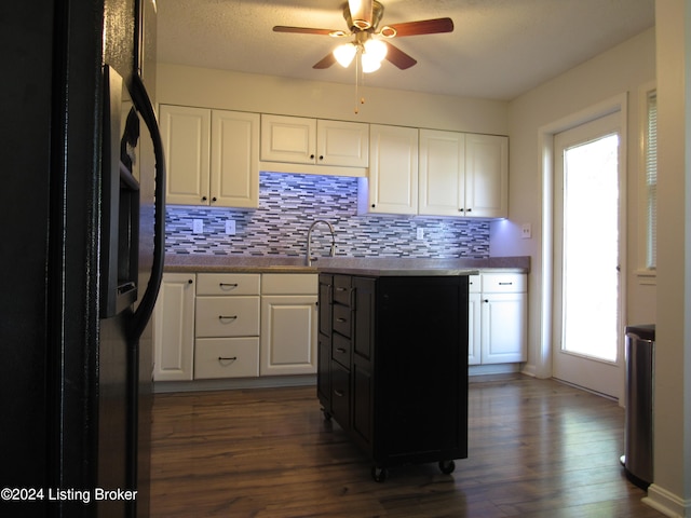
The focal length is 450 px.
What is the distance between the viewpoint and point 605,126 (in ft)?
10.6

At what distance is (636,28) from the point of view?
285cm

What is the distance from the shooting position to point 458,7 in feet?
8.70

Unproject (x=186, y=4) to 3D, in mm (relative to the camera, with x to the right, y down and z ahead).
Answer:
(-938, -1498, 2668)

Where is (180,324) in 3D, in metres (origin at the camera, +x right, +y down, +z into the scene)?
(-1.16, 0.46, 3.18)

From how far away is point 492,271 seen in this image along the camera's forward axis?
3.75 m

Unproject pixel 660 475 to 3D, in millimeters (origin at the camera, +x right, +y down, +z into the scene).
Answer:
(1193, 821, 1717)

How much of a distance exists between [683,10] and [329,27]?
1927 mm

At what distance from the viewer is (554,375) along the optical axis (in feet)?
12.1

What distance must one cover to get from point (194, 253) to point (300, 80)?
1.67 metres

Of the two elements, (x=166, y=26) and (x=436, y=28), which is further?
(x=166, y=26)

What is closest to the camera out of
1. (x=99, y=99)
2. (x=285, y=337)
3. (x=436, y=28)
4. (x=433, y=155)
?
(x=99, y=99)

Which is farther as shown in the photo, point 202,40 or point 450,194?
point 450,194

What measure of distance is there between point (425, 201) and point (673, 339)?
8.24ft

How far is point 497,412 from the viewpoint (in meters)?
2.82

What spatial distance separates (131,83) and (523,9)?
2.64m

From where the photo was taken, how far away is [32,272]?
546 mm

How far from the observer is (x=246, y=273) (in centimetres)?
329

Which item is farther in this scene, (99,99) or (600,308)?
(600,308)

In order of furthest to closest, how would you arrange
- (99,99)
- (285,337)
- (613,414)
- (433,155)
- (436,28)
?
(433,155), (285,337), (613,414), (436,28), (99,99)

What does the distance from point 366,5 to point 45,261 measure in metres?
2.25

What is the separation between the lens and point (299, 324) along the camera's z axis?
339cm

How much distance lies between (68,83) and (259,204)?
3.29 meters
